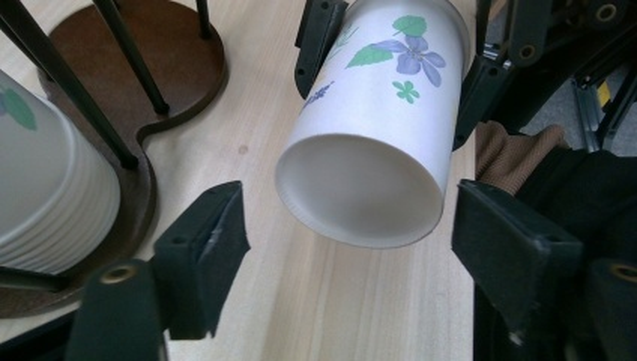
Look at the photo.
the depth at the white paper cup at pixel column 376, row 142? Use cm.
8.6 centimeters.
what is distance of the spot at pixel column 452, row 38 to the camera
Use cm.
12.0 centimeters.
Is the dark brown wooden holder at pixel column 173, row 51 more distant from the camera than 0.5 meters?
No.
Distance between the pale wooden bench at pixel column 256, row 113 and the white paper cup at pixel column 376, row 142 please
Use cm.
13.9 centimeters.
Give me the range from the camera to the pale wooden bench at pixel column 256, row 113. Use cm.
21.0 centimeters.
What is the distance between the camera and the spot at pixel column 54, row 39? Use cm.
19.7 centimeters.
